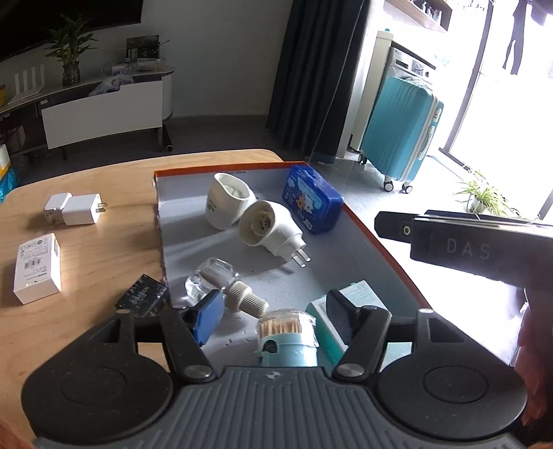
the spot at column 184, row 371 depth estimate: 61 mm
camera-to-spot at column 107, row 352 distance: 61 mm
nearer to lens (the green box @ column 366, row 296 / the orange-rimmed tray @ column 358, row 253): The green box
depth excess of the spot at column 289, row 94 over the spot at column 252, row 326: 938 mm
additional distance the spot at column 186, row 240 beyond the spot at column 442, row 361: 199 mm
